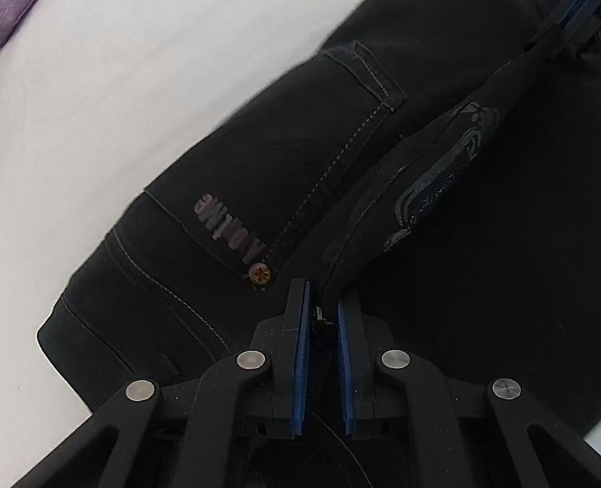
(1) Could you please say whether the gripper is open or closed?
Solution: Nearly closed
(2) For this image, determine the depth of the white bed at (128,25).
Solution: around 0.378 meters
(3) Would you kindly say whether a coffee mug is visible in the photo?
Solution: No, there is no coffee mug visible in the photo.
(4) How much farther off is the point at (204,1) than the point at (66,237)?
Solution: around 0.058 meters
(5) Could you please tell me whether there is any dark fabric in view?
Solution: Yes, there is dark fabric in view.
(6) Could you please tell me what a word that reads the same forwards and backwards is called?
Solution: A palindrome
